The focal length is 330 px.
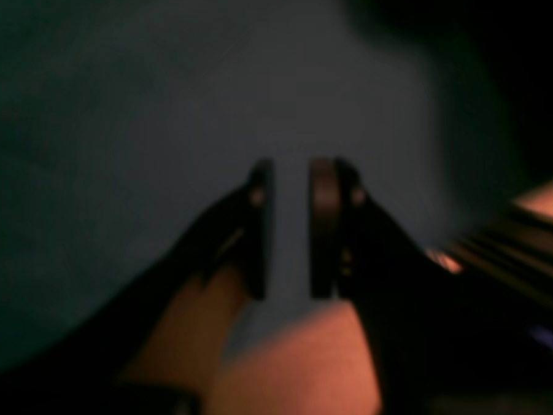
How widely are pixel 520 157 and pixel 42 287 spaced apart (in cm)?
24.7

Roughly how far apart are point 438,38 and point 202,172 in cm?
12.5

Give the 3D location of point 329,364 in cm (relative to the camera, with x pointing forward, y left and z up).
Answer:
(18.2, -2.9, -8.7)

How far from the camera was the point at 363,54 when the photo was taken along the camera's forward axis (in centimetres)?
14.8

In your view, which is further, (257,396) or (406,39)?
(257,396)

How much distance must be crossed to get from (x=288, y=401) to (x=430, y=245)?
11.7cm

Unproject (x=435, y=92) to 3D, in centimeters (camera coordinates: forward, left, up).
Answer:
(15.0, -7.4, 5.4)

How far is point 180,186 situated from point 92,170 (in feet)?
0.134

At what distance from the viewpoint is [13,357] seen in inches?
7.29

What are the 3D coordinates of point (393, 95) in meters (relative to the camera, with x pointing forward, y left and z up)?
(0.151, -0.055, 0.052)

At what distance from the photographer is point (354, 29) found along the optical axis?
0.479ft

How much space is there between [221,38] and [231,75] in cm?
1.6

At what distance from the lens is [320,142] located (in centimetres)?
15.7

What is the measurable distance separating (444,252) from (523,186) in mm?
51

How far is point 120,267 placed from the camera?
17.3 centimetres

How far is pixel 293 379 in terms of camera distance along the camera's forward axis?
184 millimetres

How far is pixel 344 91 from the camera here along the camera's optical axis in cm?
15.2

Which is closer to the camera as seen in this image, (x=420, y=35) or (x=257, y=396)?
(x=420, y=35)

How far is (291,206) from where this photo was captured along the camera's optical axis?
16.4cm

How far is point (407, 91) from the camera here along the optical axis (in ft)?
0.494
